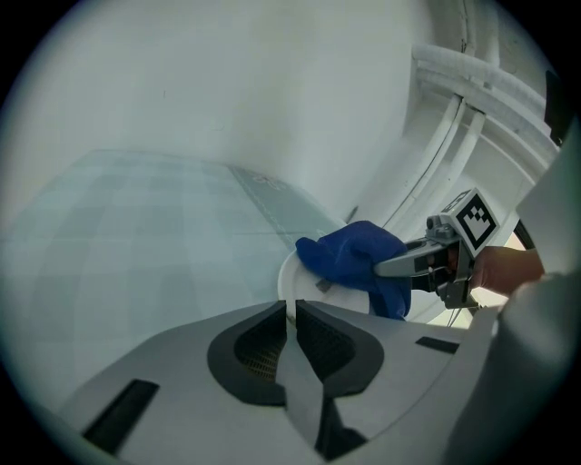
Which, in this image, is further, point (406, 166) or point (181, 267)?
point (406, 166)

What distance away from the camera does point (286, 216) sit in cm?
29.9

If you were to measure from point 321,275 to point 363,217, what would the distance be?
114.2cm

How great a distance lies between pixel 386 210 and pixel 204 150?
47.46 inches

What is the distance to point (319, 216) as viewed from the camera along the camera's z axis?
1.337 ft

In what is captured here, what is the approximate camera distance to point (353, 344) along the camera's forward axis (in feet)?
0.172

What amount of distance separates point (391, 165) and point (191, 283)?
54.56 inches

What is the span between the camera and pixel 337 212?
1044 mm

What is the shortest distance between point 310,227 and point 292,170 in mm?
376

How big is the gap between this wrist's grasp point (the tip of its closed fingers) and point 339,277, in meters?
0.079

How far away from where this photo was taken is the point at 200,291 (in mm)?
100

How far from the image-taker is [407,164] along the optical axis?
83.5 cm

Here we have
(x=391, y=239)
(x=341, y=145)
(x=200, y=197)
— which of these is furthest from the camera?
(x=341, y=145)

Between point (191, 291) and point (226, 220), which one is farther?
point (226, 220)

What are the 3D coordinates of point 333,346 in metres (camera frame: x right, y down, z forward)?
(0.024, 0.063, 0.062)

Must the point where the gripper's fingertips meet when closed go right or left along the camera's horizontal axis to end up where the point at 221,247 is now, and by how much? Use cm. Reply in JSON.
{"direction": "left", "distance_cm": 8.8}

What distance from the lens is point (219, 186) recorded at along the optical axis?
263 mm

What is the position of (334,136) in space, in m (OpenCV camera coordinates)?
(0.205, -0.455, 0.548)

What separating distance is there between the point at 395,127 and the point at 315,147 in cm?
77.2

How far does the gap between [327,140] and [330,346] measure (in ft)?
2.309

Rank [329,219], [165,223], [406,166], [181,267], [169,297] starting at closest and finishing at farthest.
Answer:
[169,297] → [181,267] → [165,223] → [329,219] → [406,166]

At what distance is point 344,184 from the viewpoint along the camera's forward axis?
847 mm

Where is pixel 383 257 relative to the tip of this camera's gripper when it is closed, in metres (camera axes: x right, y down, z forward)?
(0.117, -0.021, 0.053)

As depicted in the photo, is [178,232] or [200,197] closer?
[178,232]

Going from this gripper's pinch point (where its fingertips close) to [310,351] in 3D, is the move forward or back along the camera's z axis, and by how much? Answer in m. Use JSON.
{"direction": "back", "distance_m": 0.032}

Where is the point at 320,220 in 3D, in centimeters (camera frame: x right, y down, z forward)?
(8.7, -3.9, 38.9)

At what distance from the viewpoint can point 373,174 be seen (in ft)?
3.137
